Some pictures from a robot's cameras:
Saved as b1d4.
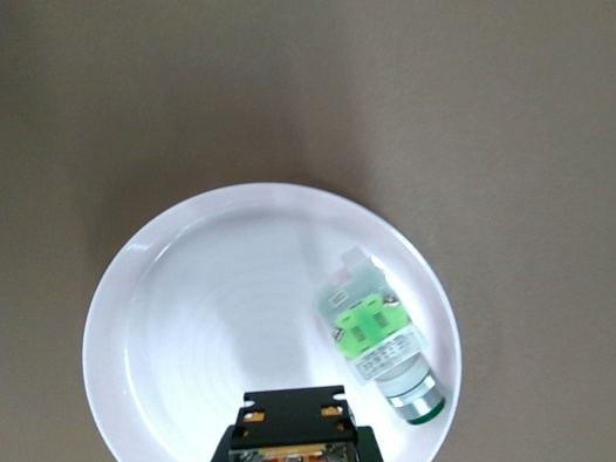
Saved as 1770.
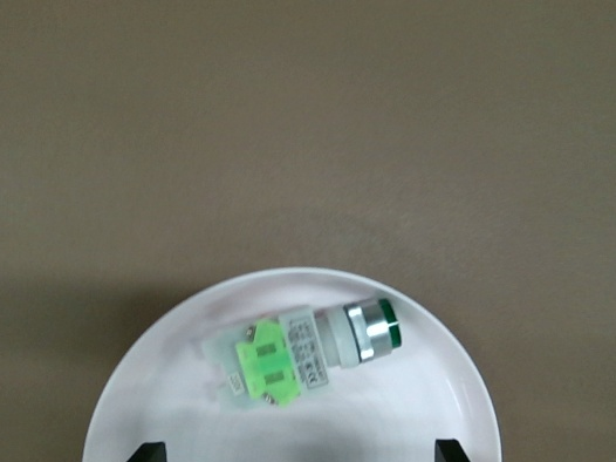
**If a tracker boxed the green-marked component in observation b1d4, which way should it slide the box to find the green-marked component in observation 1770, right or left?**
Left.

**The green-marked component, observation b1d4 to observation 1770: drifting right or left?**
Left.

